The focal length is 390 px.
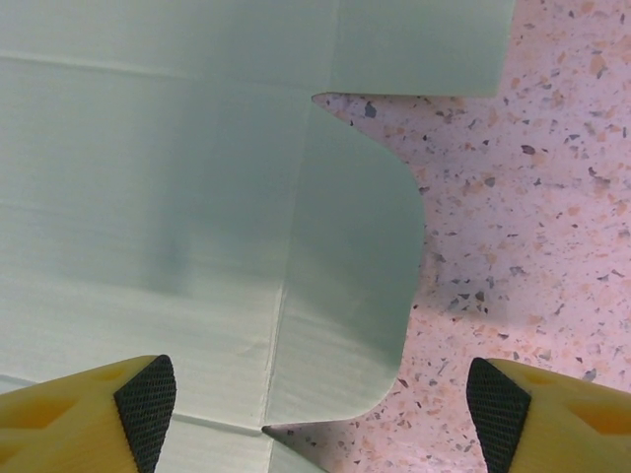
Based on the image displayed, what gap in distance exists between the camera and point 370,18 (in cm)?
10.8

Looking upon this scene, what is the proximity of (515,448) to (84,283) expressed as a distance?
12.7 cm

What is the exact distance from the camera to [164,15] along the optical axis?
0.378ft

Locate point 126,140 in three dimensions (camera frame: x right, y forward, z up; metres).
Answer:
(-0.059, 0.119, 0.030)

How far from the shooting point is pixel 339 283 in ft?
0.373

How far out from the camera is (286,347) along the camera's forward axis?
0.117 metres

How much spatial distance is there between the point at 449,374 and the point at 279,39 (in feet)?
0.360

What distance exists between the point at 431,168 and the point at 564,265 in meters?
0.046

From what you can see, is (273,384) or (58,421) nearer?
(58,421)

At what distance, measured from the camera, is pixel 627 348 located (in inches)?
4.13

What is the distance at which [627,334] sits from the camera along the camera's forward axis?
0.343ft

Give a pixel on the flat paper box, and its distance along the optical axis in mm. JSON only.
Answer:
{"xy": [148, 198], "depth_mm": 120}

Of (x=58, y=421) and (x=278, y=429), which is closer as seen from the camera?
(x=58, y=421)

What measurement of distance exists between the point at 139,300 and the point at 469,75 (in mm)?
120

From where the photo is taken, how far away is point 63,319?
0.126 metres

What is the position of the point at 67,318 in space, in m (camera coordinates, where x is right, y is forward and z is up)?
(-0.082, 0.126, -0.027)

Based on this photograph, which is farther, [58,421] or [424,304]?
[424,304]

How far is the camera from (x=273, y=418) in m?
0.119
